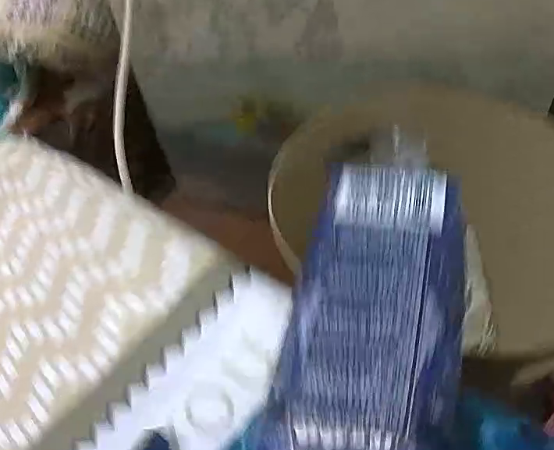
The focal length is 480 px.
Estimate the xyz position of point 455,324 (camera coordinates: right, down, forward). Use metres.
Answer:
(0.047, 0.025, 0.118)

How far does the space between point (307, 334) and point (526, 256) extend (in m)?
0.248

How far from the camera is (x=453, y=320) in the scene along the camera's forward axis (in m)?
0.118

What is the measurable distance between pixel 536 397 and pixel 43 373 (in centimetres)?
37.3

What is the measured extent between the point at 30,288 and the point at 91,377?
7.5cm

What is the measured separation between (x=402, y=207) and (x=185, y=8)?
31.4 centimetres

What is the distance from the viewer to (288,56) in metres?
0.365

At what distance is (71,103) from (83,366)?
0.433 meters

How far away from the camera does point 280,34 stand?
35.3 cm

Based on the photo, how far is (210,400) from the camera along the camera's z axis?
0.512 feet

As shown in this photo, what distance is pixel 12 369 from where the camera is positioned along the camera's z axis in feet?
0.592

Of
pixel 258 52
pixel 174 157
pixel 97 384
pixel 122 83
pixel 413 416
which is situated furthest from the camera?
pixel 174 157

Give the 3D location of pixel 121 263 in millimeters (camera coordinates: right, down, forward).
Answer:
(-73, 16, 217)

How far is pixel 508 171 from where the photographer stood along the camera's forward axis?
1.012 feet

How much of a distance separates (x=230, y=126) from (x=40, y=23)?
0.227 metres

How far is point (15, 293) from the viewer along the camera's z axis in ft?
0.710

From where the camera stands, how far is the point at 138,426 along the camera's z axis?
15.3cm

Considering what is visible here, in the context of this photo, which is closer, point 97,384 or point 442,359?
point 442,359

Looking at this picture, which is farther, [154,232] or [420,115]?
[420,115]

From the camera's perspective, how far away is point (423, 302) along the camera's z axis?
0.378 feet

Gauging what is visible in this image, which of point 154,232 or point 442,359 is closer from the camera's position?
point 442,359

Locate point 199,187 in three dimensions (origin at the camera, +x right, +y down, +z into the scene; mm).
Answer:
(-89, -44, 545)

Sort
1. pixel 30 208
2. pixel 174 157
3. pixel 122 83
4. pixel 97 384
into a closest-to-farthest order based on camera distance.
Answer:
pixel 97 384
pixel 30 208
pixel 122 83
pixel 174 157
